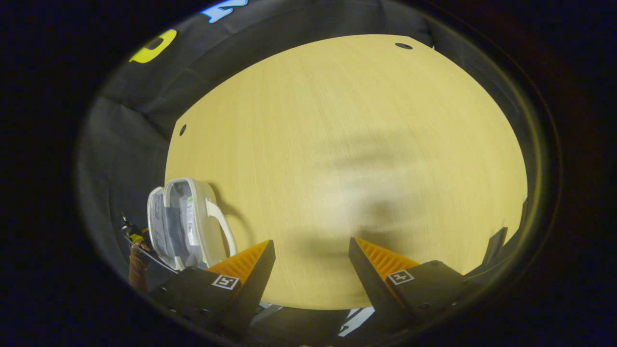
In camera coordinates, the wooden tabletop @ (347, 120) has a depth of 0.232 metres.
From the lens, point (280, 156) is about 0.269 metres away.
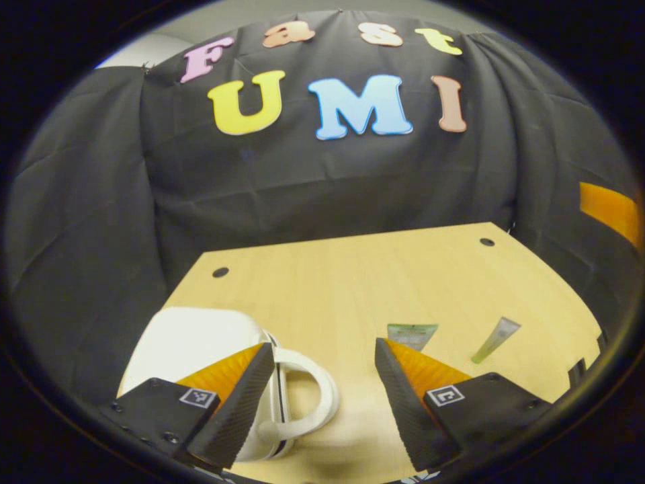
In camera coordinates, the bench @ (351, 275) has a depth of 0.563 metres.
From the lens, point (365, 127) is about 0.810 metres away.
